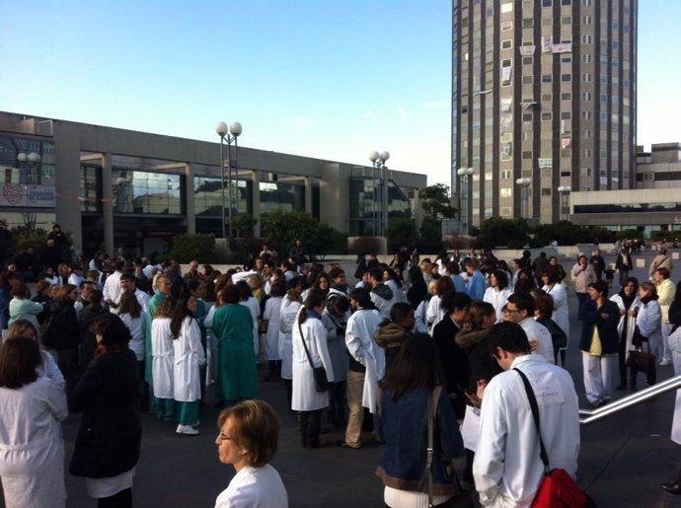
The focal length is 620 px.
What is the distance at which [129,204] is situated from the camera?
154 ft

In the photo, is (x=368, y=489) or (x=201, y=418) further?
(x=201, y=418)

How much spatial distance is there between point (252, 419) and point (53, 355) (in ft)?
23.7

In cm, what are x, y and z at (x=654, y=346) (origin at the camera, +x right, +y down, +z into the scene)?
(468, 138, 927)

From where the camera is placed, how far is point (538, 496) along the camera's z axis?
300 centimetres

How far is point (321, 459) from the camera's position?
6.23 m

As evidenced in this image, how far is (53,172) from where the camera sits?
3950cm

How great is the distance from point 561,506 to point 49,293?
27.6 feet

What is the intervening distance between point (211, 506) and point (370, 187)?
5932cm

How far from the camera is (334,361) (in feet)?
23.1

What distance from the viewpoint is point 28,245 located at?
24766 millimetres

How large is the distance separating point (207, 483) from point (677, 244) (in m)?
69.7

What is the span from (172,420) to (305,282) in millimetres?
3796

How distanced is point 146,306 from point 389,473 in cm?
651

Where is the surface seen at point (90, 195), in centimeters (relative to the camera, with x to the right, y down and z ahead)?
(-1749, -407, 4350)

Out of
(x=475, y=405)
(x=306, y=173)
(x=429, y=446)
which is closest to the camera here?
(x=429, y=446)

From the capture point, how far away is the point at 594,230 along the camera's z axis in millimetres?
57719

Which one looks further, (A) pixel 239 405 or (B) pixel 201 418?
(B) pixel 201 418

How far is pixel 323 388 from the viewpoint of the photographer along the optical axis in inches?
255

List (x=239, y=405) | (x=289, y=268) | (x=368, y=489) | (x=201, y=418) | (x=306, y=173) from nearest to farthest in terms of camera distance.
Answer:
1. (x=239, y=405)
2. (x=368, y=489)
3. (x=201, y=418)
4. (x=289, y=268)
5. (x=306, y=173)

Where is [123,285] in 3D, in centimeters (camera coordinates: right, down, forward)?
(-293, 43, 843)

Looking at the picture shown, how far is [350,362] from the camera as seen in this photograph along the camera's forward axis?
21.6 ft

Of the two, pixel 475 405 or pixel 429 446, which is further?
pixel 475 405
